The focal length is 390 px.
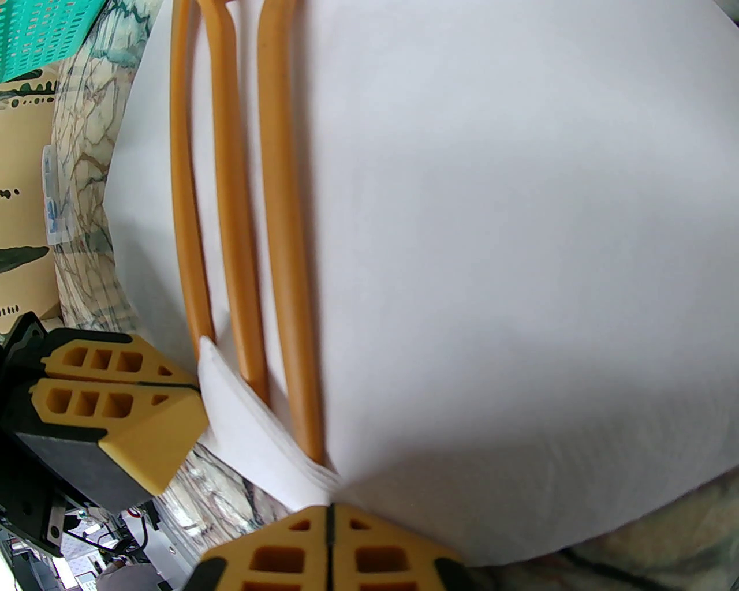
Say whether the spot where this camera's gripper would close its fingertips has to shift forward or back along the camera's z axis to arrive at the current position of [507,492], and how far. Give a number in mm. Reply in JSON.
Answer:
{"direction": "back", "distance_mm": 32}

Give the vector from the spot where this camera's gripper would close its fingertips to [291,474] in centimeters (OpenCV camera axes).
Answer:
(-1.3, -0.2, 0.7)

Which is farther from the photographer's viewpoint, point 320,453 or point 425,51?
point 320,453

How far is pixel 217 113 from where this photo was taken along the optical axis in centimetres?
8.1

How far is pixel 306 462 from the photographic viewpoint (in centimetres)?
9.1

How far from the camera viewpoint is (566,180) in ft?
0.14

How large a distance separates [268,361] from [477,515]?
0.204ft

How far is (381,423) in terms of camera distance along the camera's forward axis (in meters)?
0.07

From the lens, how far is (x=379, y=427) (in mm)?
75

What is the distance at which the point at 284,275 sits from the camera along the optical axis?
7.8 cm

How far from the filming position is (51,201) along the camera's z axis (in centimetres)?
33.6

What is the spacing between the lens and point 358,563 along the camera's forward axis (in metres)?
0.06

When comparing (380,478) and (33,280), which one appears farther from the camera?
(33,280)

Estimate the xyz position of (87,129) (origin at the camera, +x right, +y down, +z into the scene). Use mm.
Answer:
(-174, -121, 211)

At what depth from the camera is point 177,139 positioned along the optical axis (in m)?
0.10

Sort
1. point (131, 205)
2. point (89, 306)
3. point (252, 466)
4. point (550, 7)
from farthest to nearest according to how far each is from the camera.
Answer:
point (89, 306)
point (131, 205)
point (252, 466)
point (550, 7)

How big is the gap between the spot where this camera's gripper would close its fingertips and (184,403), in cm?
5.8

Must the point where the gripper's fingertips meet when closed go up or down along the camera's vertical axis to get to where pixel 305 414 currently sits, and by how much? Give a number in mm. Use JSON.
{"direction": "up", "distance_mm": 23}

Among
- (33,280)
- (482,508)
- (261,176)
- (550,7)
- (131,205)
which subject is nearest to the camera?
(550,7)

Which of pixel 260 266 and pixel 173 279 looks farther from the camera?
pixel 173 279

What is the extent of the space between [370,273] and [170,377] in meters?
0.09

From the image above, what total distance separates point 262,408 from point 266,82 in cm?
7.8

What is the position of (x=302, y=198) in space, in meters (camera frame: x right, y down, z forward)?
(-0.006, -0.020, 0.076)

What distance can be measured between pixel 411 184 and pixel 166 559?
0.49 metres

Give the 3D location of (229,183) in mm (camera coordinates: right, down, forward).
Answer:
(-24, -27, 85)

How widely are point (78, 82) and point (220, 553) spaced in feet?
1.20
